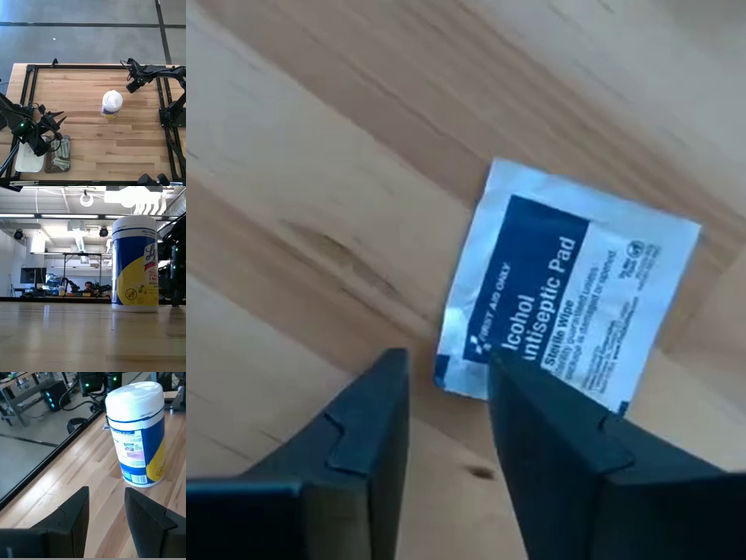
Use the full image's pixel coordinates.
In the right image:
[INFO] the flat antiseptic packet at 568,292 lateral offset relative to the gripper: 3 cm to the right
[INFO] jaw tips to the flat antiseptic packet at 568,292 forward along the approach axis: 1 cm
